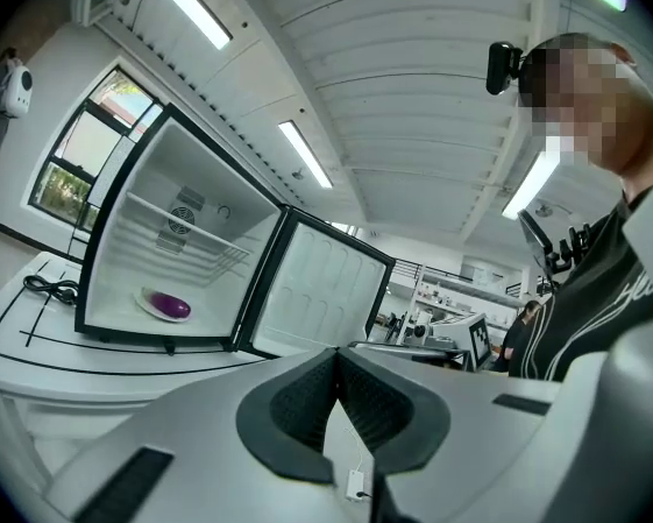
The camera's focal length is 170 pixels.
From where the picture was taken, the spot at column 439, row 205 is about 247 centimeters away.
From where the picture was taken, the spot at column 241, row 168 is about 38 centimeters away.
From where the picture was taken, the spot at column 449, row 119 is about 118 centimeters away.
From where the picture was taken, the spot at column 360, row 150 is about 214 centimeters away.
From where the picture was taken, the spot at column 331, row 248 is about 55 centimeters away.
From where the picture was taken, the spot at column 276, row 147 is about 270 centimeters away.
